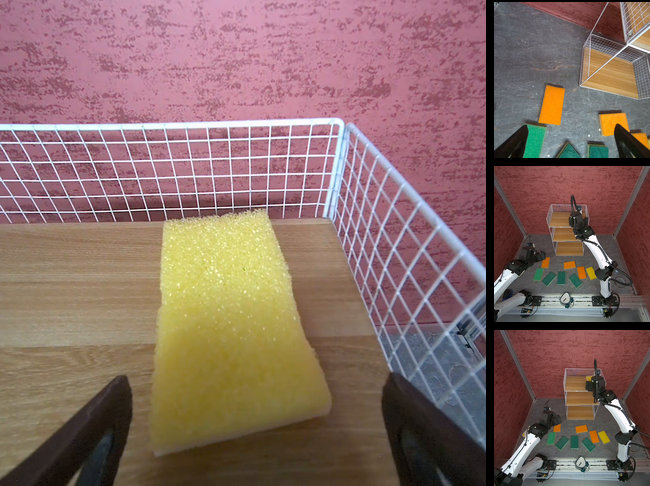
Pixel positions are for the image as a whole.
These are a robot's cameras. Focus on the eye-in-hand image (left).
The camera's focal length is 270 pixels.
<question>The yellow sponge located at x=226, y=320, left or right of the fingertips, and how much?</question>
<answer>Left by 1.1 cm</answer>
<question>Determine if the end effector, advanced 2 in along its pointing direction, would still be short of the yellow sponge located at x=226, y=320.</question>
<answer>No</answer>
